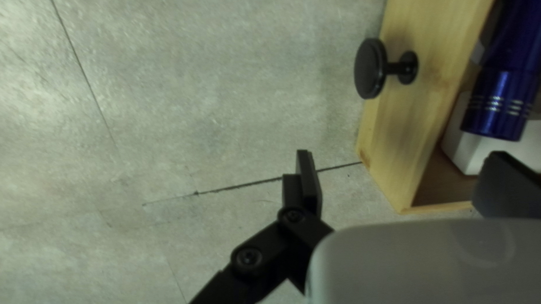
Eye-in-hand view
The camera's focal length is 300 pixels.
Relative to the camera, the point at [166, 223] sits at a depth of 23.8cm.
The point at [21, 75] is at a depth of 15.9cm.
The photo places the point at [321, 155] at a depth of 23.1cm.
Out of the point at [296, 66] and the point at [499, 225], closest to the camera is the point at [499, 225].
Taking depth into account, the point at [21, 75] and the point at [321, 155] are 19.1cm apart.
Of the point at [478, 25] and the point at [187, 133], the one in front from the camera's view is the point at [478, 25].
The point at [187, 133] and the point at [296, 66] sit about 8.3cm from each other.
